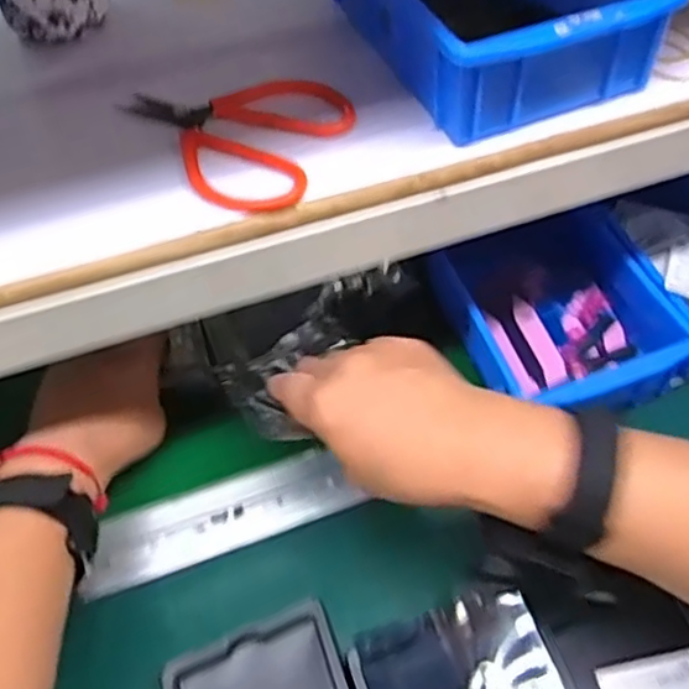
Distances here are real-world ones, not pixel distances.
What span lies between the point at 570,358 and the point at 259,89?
0.291m

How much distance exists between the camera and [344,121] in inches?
14.85

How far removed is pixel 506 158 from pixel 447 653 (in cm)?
26.7

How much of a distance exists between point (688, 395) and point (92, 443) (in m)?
0.430

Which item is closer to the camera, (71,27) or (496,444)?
(496,444)

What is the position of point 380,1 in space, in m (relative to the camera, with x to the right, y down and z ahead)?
(0.020, -0.190, 0.378)

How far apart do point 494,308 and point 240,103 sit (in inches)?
10.18

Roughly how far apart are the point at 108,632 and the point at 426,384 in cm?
23.6

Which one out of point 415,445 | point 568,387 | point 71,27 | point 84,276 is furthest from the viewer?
point 568,387

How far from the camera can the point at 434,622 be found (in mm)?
450

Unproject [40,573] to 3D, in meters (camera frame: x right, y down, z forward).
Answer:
(-0.140, 0.099, 0.378)

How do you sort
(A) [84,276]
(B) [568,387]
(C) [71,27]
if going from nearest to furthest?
(A) [84,276]
(C) [71,27]
(B) [568,387]

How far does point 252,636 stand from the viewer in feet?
1.497

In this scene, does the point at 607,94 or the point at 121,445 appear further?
the point at 121,445

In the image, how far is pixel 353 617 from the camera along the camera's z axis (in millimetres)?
477

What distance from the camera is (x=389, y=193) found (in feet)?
1.172

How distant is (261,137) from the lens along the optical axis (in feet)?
1.259

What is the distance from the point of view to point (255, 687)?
0.449 metres

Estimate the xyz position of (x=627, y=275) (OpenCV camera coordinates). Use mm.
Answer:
(206, -55, 537)

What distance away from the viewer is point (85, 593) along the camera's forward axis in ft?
1.587

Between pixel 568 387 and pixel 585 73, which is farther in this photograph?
pixel 568 387

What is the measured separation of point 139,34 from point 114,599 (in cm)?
35.0

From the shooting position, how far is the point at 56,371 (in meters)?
0.495
